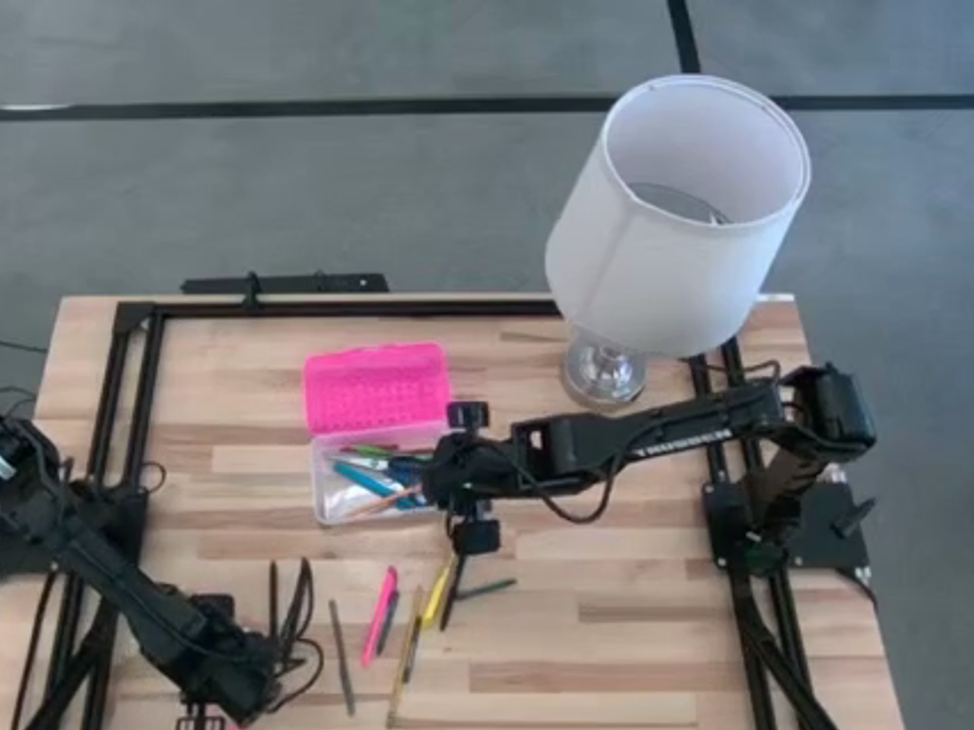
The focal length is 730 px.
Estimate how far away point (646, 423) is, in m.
0.71
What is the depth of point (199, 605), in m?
0.73
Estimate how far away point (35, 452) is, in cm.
68.5
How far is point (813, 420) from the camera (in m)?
0.69
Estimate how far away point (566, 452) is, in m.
0.73
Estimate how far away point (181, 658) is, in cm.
72.3
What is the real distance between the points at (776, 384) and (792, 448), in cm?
6.2
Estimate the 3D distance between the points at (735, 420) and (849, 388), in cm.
11.8
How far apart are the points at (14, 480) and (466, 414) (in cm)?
48.6
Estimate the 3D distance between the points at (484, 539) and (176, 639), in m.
0.36
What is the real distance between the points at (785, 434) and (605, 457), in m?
0.16
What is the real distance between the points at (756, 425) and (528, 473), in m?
0.22
